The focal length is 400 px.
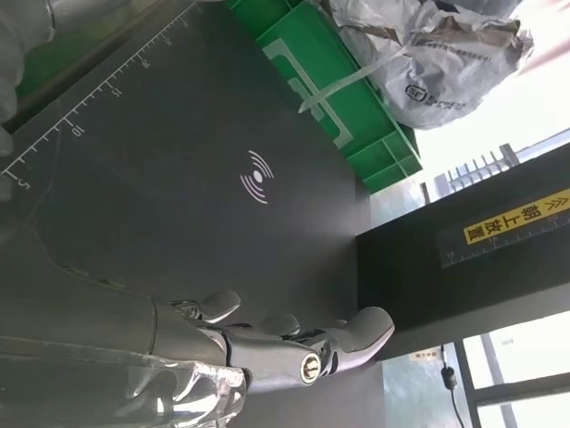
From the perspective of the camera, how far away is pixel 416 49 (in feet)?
1.43

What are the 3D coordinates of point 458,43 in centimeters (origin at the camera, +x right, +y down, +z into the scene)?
(17.9, -17.6, 41.4)

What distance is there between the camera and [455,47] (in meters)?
0.41

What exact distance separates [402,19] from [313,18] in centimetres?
10.1

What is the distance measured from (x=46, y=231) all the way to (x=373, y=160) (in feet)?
1.55

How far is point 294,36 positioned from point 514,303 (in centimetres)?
37.2

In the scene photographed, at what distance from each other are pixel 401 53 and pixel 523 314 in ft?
0.97

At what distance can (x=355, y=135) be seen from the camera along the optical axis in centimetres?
55.9

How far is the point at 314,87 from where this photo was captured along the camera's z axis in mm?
519

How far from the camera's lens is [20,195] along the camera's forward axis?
174 mm

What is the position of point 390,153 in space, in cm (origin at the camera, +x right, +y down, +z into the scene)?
(14.9, -8.6, 56.8)

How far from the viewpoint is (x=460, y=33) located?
414 mm

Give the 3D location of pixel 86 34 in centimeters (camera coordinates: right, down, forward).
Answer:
(-13.4, -12.1, 26.9)

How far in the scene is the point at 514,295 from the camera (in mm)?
302

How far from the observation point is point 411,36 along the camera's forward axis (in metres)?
0.44

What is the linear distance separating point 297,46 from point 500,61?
0.738 feet

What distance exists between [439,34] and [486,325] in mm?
298

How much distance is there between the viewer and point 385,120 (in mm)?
539
